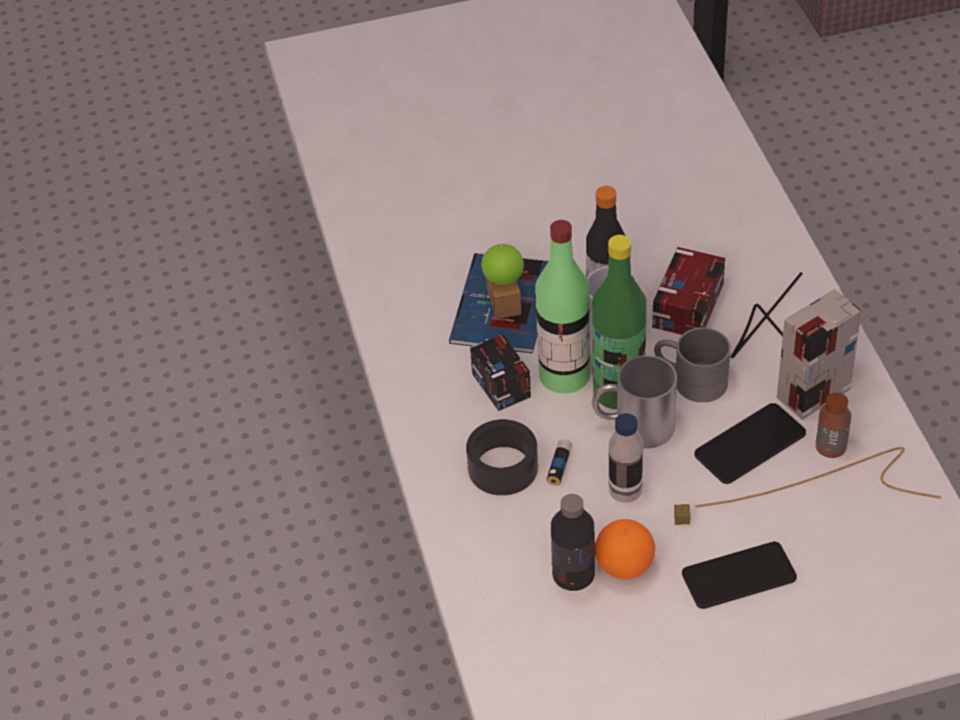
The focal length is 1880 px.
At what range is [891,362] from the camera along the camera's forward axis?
11.690ft

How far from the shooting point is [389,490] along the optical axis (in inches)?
134.45

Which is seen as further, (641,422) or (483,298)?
(483,298)

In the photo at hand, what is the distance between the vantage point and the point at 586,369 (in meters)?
2.740

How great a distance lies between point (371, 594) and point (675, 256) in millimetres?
852

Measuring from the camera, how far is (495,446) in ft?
8.814

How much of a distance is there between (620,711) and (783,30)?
2273mm

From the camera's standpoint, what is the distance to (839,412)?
8.479 feet

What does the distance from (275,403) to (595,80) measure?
2.898 ft

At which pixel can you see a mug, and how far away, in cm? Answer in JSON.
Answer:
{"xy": [700, 363], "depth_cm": 277.4}

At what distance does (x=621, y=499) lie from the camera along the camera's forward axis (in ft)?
8.557

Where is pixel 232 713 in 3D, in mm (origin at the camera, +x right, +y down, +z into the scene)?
(-411, 587, 3114)

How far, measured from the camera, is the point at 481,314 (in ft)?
9.370

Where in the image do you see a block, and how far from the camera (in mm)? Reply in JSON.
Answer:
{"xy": [682, 514], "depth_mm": 2567}

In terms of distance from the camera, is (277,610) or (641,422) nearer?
(641,422)

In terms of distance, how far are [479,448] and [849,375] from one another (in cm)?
54.4

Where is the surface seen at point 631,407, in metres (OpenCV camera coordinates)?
(0.212, 0.066, 2.621)

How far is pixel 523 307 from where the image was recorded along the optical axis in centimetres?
286.1

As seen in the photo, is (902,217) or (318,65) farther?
(902,217)
